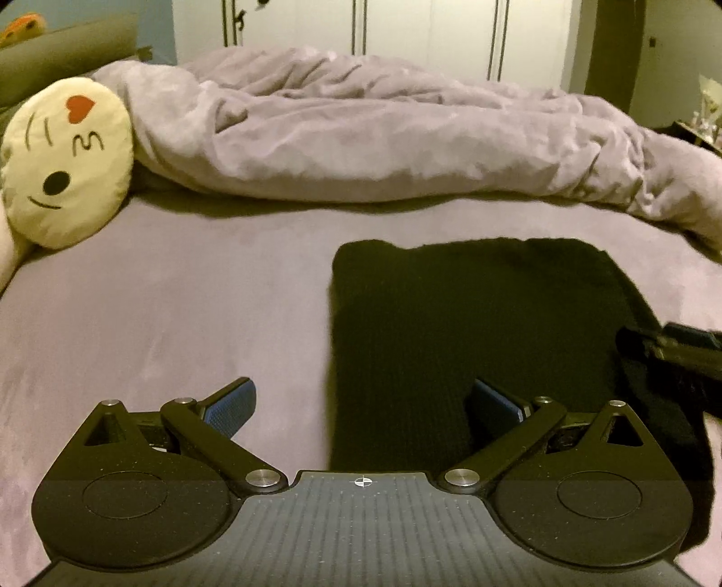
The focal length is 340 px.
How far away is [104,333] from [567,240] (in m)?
0.47

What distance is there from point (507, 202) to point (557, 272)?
25.6 centimetres

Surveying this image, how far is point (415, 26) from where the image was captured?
1.45 meters

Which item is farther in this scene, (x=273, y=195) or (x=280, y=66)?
(x=280, y=66)

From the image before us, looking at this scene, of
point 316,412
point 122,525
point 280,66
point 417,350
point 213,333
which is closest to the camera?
point 122,525

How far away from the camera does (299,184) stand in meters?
0.41

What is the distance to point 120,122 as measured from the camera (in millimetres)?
406

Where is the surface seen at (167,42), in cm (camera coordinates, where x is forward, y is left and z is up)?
(144.6, 127.7, 167.9)

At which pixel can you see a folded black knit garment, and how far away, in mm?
(474, 325), 209 mm

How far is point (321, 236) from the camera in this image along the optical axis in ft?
1.30

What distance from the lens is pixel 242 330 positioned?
0.950 feet

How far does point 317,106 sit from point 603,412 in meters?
0.53

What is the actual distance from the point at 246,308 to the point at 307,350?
0.08 m

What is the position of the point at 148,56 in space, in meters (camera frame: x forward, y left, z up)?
(1.322, 1.287, 1.457)

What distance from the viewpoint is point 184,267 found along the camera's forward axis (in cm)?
35.4

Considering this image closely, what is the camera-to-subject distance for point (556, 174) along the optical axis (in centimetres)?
44.5

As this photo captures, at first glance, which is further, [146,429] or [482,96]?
[482,96]

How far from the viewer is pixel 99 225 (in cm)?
42.1

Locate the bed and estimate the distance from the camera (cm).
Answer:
(181,307), 30.7 cm
